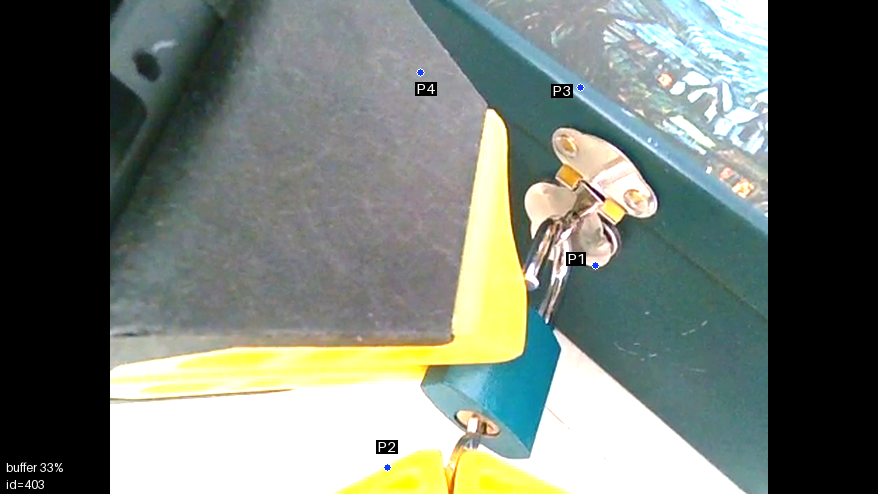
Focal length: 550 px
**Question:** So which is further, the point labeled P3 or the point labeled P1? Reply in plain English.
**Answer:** The more distant is the point labeled P1.

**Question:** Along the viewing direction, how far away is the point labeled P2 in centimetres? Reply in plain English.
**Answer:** About 8.3 cm.

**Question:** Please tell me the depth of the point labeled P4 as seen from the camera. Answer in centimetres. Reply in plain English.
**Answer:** Its depth is about 6.7 cm.

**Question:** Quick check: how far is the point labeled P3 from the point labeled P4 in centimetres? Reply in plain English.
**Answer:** About 3.7 cm apart.

